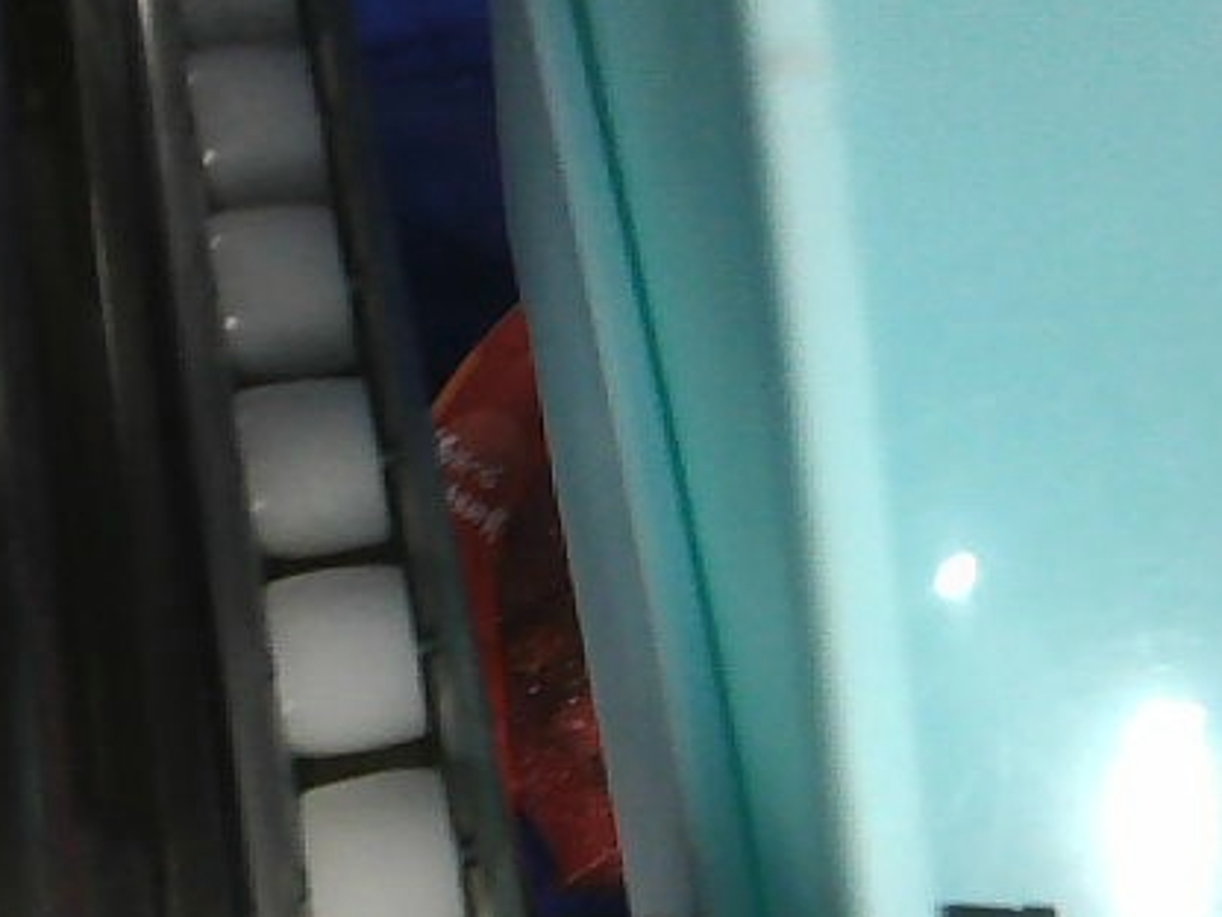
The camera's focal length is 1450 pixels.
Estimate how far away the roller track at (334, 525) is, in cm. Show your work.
Actual size ≈ 4.0 cm
Edge pixels: (209, 549), (440, 505)
Apparent size = sqrt((440 - 209)^2 + (549 - 505)^2) = 235 px
Depth = focal length * actual size / apparent size = 1450 * 4.0 / 235 = 24.7 cm
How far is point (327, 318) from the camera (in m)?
0.274
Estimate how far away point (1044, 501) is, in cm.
17.7
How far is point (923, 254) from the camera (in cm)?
17.5
